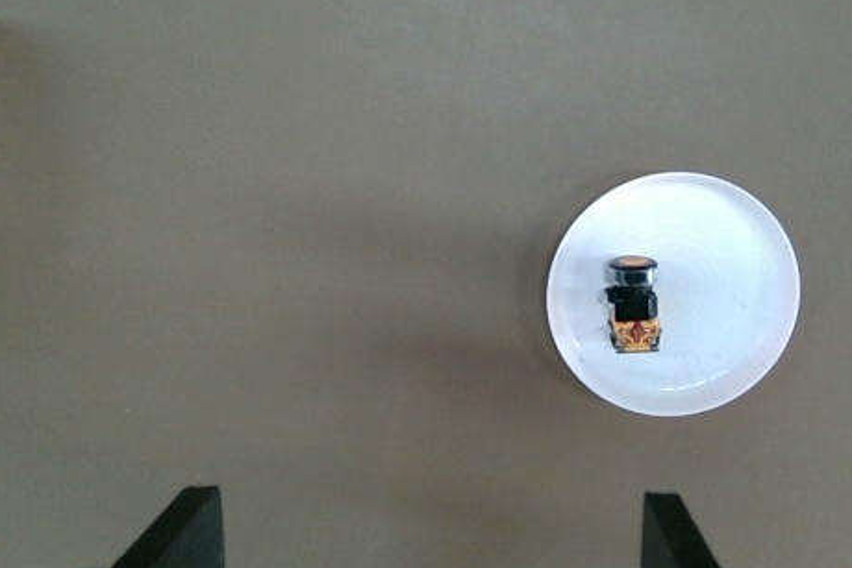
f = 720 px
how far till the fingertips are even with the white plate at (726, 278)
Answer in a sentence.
Along the tool axis, the white plate at (726, 278) sits beyond the tool tip by 36.7 centimetres.
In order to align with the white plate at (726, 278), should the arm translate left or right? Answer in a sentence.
With respect to the fingers, the white plate at (726, 278) is located on the right.
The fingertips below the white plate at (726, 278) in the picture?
Yes.
